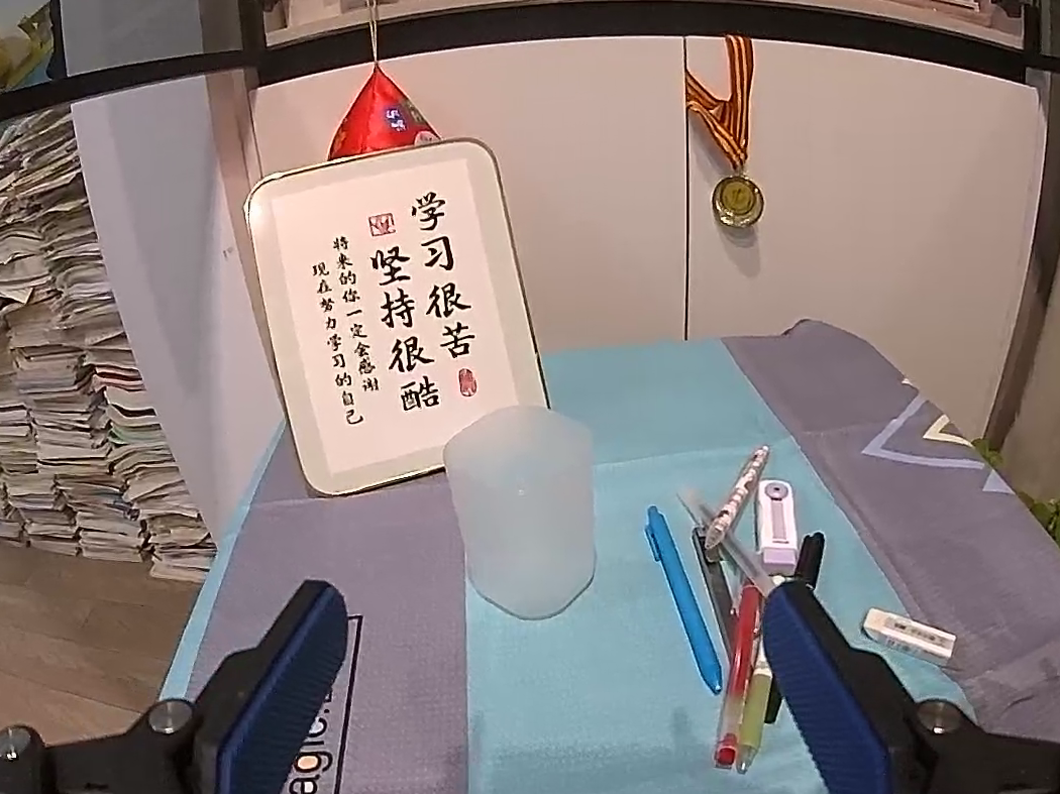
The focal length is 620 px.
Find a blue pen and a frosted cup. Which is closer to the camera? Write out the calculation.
Blue pen: at (657, 529), depth ≈ 38.0 cm
Frosted cup: at (534, 551), depth ≈ 30.8 cm
Comparison: 30.8 < 38.0
Closer to the camera: frosted cup
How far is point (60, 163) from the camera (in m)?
0.63
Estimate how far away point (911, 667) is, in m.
0.28
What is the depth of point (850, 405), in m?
0.49
